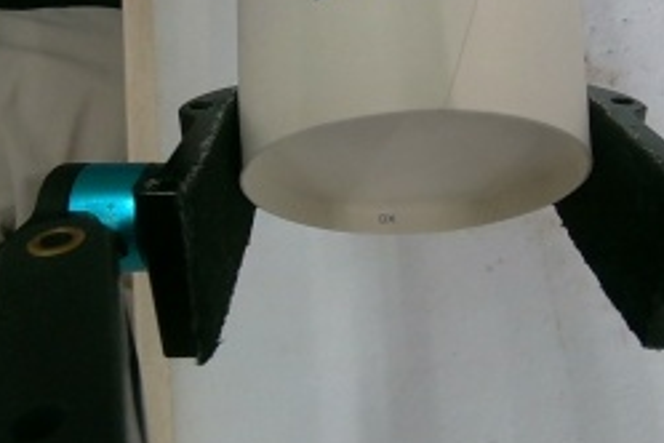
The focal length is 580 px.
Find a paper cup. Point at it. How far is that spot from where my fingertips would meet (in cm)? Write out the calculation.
Where the fingertips would meet: at (404, 193), depth ≈ 11.2 cm
Paper cup: at (412, 97), depth ≈ 7.1 cm
Forward = object depth - fingertip depth = 7.1 - 11.2 = -4.1 cm
Right of the fingertips ≈ -0.2 cm
Down from the fingertips ≈ -1.4 cm
Distance = √(forward² + right² + down²) = √((-4.1)² + (-0.2)² + (-1.4)²) = 4.3 cm
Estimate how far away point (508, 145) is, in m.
0.084
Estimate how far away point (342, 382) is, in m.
0.207
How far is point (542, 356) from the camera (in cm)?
20.9
